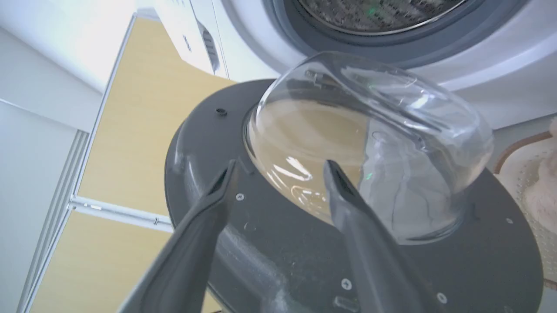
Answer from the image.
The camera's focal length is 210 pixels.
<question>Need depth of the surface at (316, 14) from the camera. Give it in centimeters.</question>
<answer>41.6 cm</answer>
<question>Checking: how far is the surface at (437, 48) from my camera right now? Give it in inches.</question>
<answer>13.3 in</answer>
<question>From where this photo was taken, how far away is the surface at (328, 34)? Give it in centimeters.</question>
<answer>42.4 cm</answer>
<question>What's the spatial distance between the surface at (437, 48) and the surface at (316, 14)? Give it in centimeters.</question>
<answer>22.5 cm</answer>
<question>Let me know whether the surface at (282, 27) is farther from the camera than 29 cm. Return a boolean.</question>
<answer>True</answer>
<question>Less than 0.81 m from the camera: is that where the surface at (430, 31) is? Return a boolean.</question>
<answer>True</answer>
